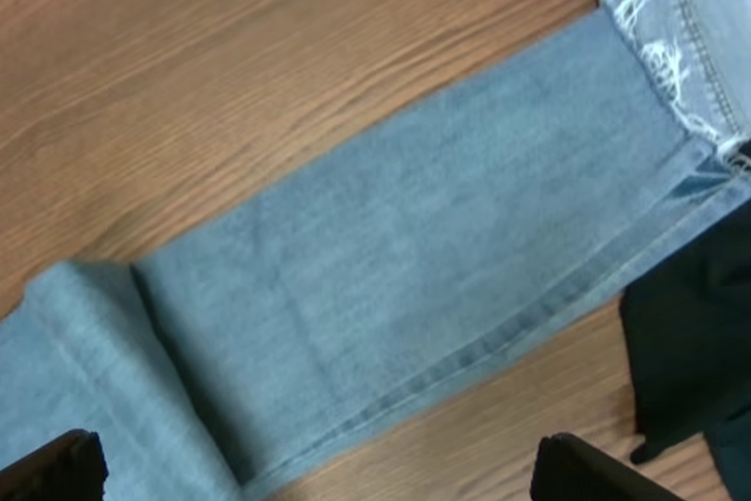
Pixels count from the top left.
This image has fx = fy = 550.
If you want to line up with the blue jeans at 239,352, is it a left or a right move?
left
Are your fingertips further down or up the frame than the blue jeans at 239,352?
down
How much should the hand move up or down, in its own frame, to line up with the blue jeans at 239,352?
153 mm down
